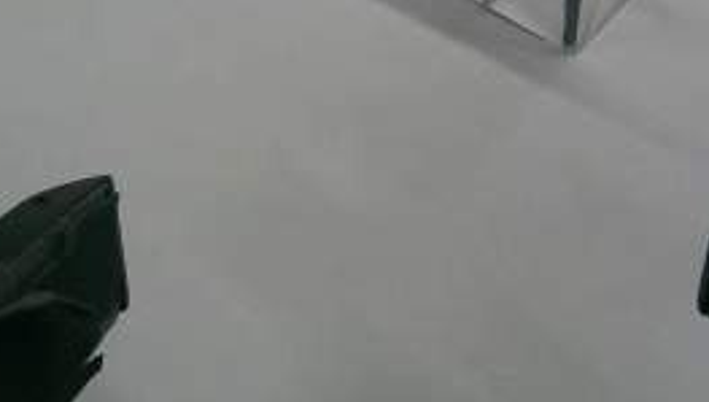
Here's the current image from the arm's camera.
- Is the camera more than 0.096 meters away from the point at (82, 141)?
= yes
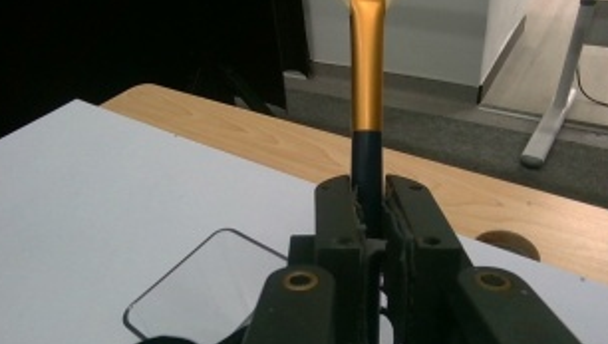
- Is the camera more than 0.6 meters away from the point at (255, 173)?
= no
